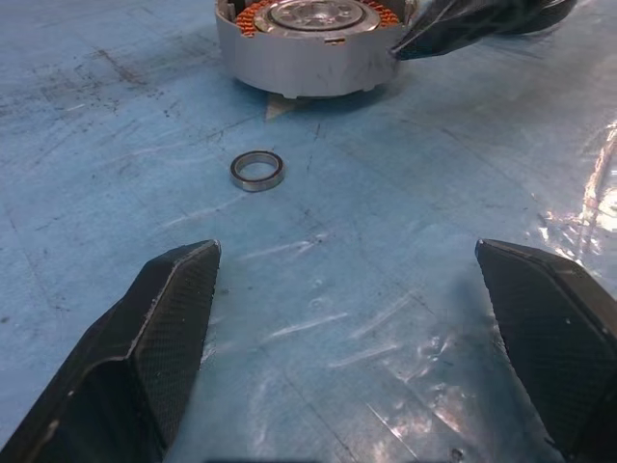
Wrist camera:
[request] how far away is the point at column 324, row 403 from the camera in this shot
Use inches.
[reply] approximately 3.4 in
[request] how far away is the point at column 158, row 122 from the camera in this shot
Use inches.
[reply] approximately 6.7 in
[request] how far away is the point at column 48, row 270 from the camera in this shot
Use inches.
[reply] approximately 4.5 in
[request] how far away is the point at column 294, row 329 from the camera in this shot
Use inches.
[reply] approximately 3.9 in
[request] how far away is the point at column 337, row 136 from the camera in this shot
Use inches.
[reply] approximately 6.3 in
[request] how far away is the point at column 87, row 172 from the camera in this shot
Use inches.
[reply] approximately 5.7 in
